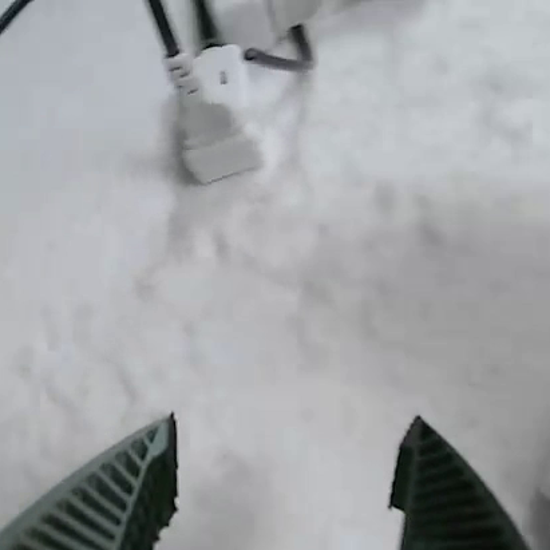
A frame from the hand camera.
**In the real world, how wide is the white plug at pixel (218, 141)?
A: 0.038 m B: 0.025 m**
B: 0.025 m

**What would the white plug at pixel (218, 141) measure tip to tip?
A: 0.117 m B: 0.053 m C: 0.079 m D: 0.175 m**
B: 0.053 m

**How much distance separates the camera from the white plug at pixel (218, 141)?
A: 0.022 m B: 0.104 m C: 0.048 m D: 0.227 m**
D: 0.227 m

